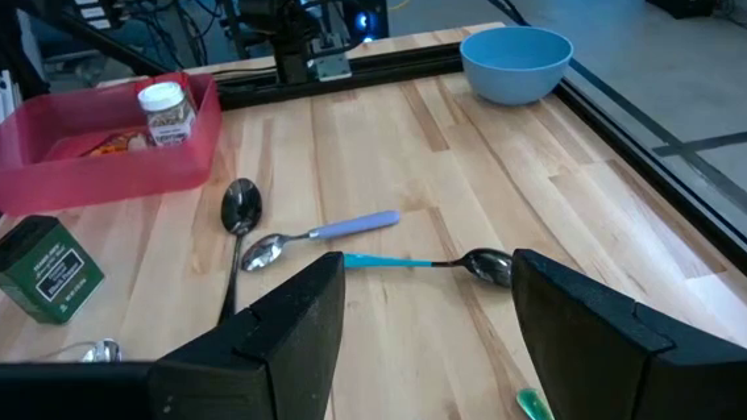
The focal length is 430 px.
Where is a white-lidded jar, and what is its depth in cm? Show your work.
Position in the image: (166, 104)
Edge pixels: (159, 83), (180, 143)
Size in pixels = √((180 − 159)² + (143 − 83)²) = 64 px
Real size ≈ 6.8 cm
Distance = focal length × real size ÷ size in pixels = 430 × 6.8 ÷ 64 = 45.7 cm
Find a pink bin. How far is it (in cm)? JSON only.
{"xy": [37, 178], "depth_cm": 46.5}
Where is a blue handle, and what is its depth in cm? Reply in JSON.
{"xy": [380, 219], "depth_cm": 43.8}
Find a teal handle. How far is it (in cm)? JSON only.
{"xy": [356, 261], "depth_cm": 39.6}
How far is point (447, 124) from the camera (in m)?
0.581
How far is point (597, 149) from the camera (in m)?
0.515
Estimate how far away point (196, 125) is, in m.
0.499
